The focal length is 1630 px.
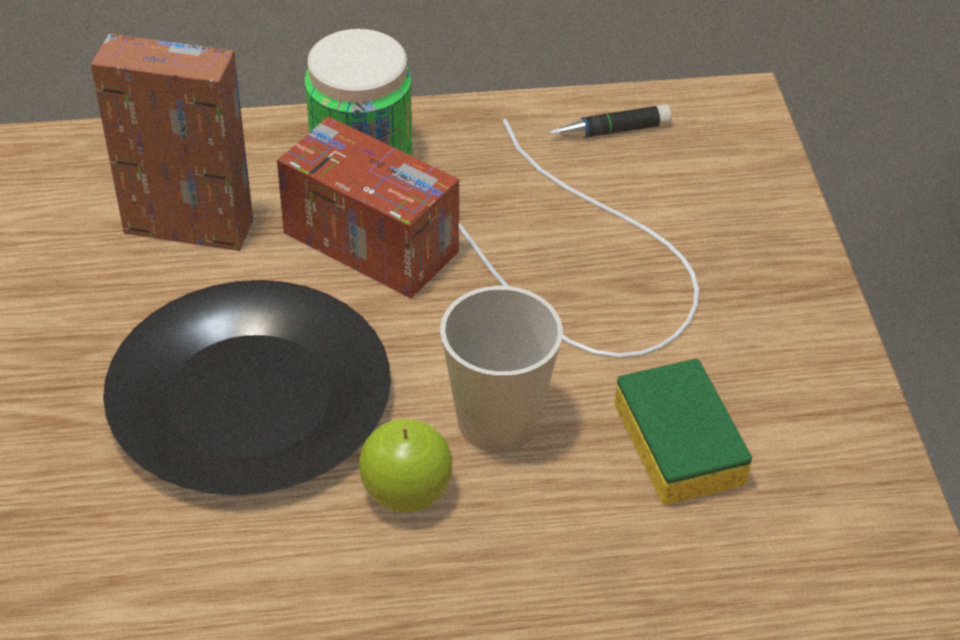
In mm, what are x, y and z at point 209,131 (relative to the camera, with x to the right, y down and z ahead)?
(-191, -133, 1151)

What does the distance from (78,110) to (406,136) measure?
156.6 cm

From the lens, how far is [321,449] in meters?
1.089

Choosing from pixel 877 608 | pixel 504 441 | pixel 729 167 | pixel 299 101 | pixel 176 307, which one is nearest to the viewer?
pixel 877 608

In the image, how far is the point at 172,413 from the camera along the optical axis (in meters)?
1.119

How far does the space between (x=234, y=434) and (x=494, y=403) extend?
0.185 m

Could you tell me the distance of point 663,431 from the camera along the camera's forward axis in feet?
3.550

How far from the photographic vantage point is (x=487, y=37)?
285.6 centimetres

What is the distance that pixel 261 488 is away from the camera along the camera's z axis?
41.74 inches

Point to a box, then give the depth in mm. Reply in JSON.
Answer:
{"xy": [175, 140], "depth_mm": 1164}

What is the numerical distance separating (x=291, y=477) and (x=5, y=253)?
0.323 metres

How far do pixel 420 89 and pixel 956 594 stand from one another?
6.083ft

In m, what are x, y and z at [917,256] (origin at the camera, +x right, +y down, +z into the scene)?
(0.670, -0.097, 2.495)

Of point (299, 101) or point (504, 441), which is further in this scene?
point (299, 101)

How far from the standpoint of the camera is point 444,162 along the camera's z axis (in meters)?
1.310

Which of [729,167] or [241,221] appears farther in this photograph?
[729,167]

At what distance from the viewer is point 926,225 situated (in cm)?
254.3

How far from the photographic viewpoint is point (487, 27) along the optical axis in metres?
2.876
